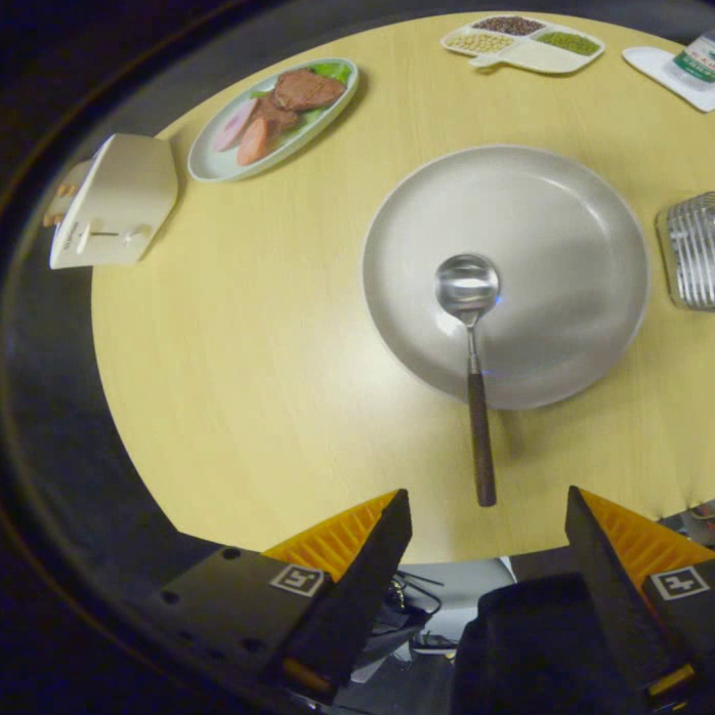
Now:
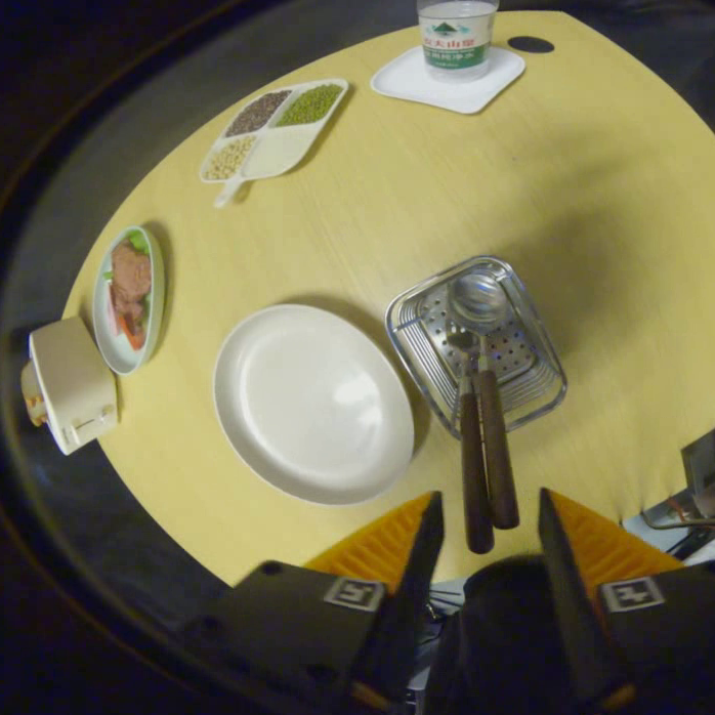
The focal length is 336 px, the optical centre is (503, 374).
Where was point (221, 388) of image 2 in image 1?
[386, 210]
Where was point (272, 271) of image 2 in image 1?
[509, 133]
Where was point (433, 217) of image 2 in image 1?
[673, 162]
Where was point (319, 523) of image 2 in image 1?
[405, 436]
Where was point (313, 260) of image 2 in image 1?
[561, 142]
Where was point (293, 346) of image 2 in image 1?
[514, 201]
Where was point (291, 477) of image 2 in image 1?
[420, 353]
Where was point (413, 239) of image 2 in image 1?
[656, 168]
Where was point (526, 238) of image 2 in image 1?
out of view
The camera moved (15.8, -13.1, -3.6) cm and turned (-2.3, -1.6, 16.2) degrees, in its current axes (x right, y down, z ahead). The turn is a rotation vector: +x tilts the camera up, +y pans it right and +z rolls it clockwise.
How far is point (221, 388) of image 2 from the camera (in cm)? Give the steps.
Match in image 1: (386, 210)
Lens distortion: too large to triangulate
Estimated depth ≈ 23.9 cm
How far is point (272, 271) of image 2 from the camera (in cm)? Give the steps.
Match in image 1: (509, 133)
Lens distortion: too large to triangulate
Estimated depth ≈ 24.6 cm
